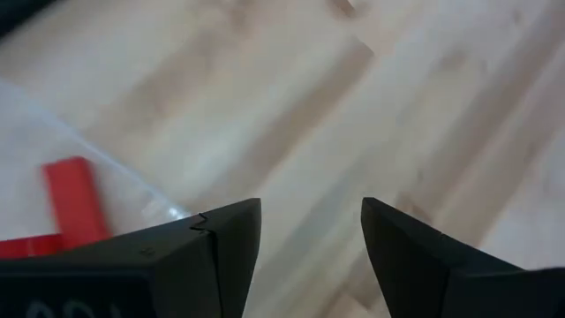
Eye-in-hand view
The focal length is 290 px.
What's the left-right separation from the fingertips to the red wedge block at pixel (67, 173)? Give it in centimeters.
left 15.9
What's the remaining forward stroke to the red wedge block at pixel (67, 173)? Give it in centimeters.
8.2
